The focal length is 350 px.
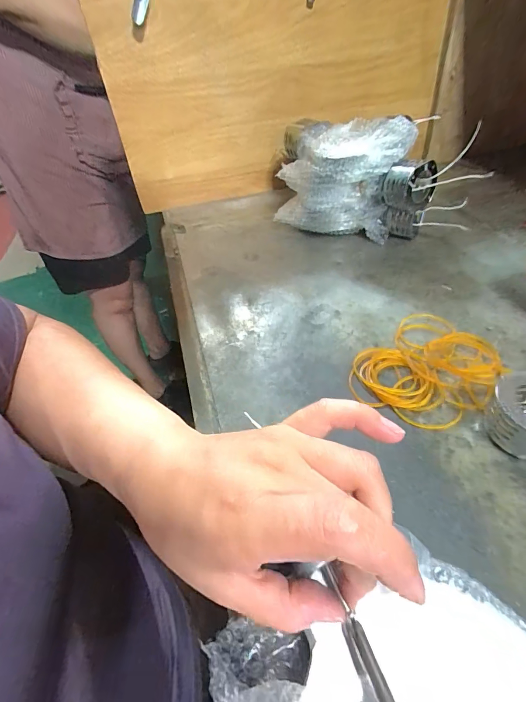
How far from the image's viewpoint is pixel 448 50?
0.556m

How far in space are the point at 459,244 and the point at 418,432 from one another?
0.307m

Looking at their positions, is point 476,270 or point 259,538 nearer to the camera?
point 259,538

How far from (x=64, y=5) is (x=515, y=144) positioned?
0.848 metres

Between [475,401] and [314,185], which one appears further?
[314,185]

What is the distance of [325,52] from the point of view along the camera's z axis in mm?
528

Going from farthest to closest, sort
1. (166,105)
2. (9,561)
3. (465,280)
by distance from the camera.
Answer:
(166,105)
(465,280)
(9,561)

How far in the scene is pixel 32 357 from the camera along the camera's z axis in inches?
10.46

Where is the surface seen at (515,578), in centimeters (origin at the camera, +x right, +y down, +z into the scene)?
(13.8, 12.5, 19.0)

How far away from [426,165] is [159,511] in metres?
0.431

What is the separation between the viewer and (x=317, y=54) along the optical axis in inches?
20.82

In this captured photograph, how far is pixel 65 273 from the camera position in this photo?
36.37 inches

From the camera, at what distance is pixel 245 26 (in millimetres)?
489

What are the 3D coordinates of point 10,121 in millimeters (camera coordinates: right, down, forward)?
(-549, -498, 754)

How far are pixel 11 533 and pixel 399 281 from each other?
1.334 ft

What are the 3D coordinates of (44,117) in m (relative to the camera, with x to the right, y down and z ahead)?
(-0.474, -0.508, 0.755)

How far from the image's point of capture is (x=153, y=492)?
167 mm

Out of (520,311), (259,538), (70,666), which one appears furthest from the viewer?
(520,311)

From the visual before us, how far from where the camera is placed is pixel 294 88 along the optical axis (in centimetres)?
56.4

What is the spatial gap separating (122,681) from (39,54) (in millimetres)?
965

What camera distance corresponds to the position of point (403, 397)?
0.279 metres

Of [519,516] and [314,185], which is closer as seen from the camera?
[519,516]

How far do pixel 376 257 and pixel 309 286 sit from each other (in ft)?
0.372
